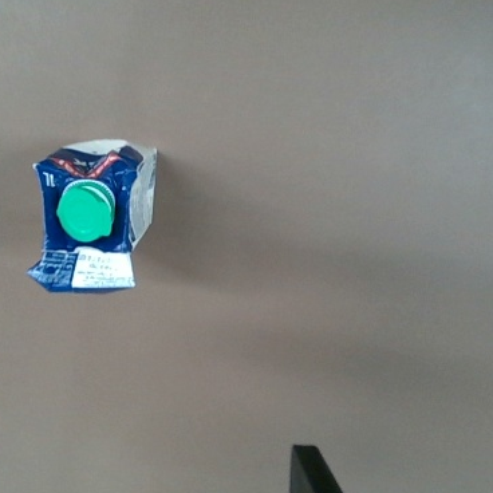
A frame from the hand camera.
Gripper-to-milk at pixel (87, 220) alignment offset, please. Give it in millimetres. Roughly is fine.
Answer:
39 mm to the left; 71 mm up
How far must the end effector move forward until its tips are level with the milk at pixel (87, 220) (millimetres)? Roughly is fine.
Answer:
144 mm
